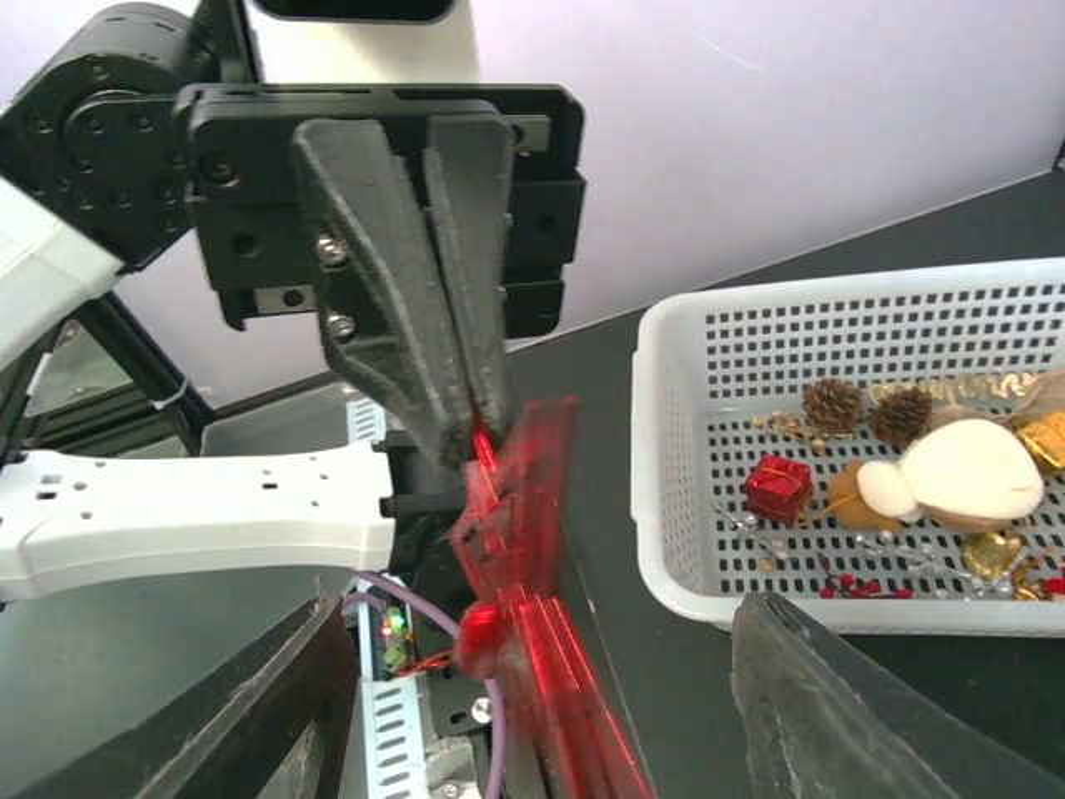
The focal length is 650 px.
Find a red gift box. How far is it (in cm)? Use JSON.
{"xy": [777, 486], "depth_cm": 44.7}
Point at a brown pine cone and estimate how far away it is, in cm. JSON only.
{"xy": [834, 403], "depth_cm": 49.0}
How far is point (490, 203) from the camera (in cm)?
14.0
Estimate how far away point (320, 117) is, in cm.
14.3
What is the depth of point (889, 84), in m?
0.622
